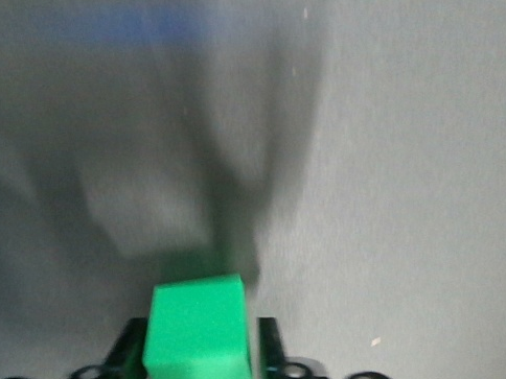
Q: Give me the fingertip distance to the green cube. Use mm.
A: 39
